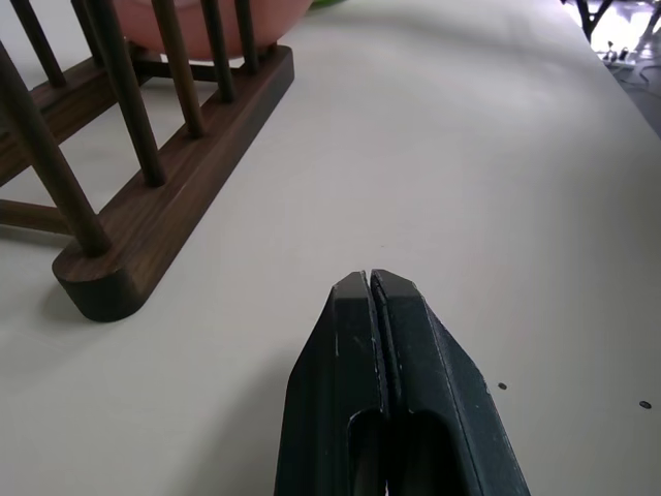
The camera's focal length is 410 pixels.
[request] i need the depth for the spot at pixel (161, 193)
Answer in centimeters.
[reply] 15.8 centimetres
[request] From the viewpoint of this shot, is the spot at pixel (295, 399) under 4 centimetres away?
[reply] No
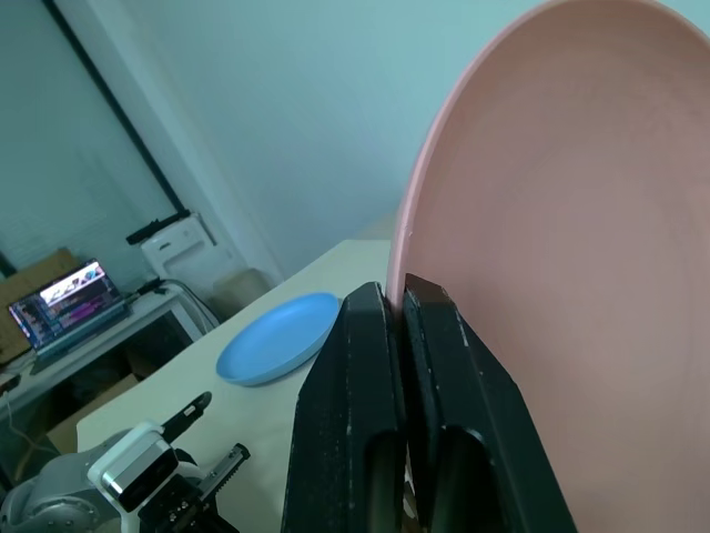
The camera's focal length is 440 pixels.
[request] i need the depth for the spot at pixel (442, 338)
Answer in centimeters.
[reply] 7.1 centimetres
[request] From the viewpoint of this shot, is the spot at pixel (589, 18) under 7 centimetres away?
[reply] No
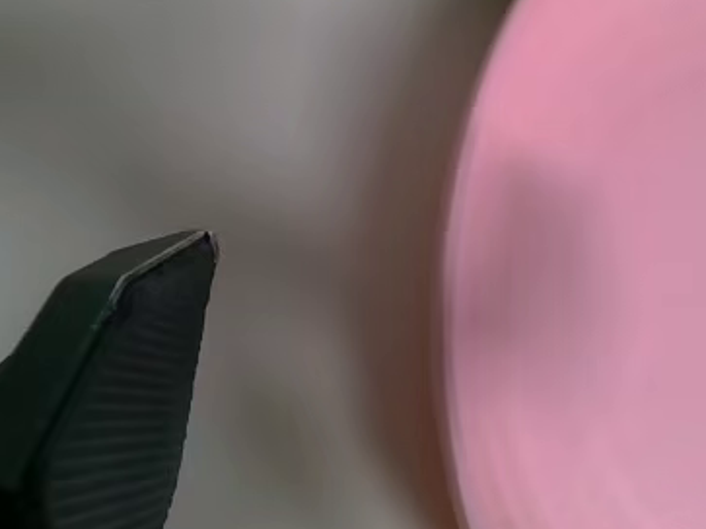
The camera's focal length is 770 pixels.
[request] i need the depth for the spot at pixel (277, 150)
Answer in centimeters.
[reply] 15.2 centimetres
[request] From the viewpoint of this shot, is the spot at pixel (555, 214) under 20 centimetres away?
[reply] Yes
